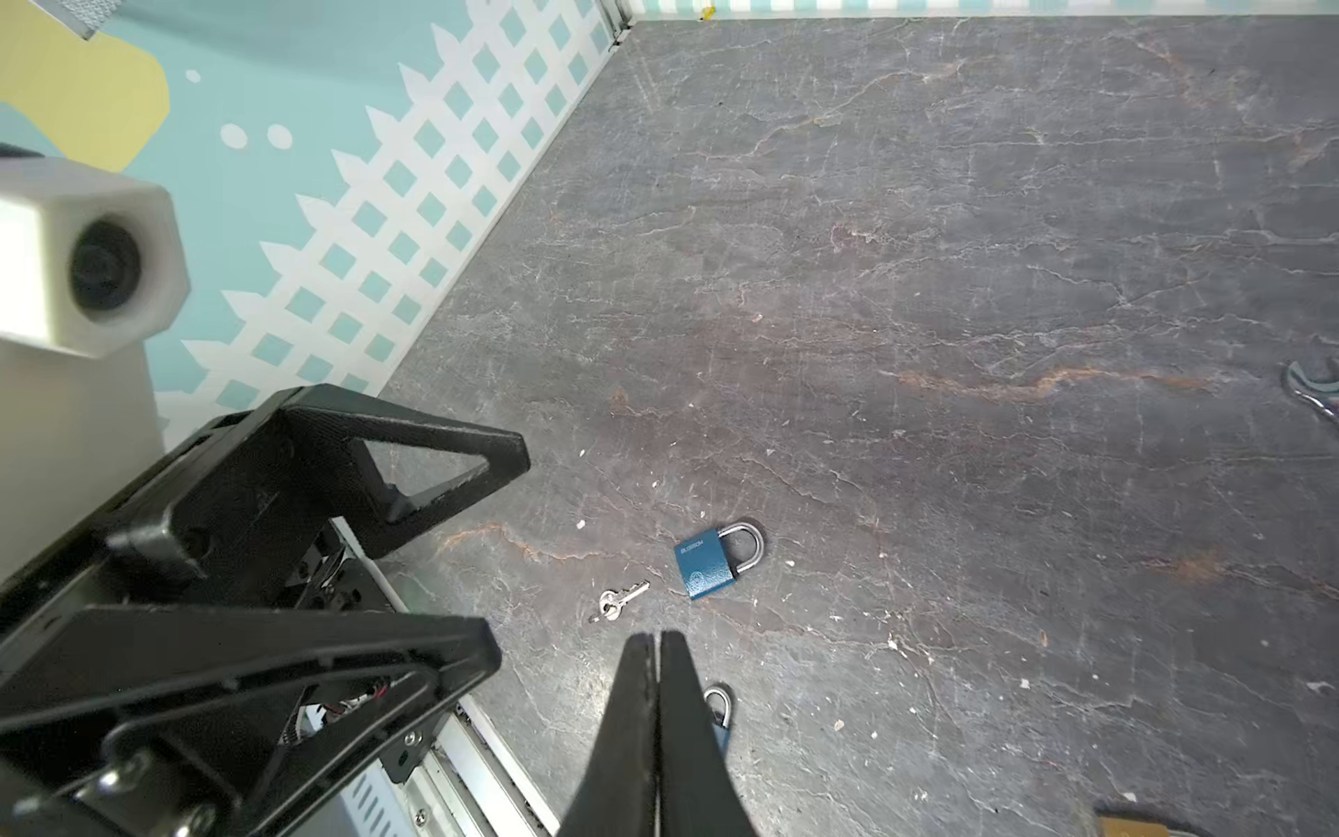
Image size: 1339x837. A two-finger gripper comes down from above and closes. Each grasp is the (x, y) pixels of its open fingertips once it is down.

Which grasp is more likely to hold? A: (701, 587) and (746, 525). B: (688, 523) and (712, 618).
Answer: B

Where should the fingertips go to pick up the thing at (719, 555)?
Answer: [[709, 517], [741, 600]]

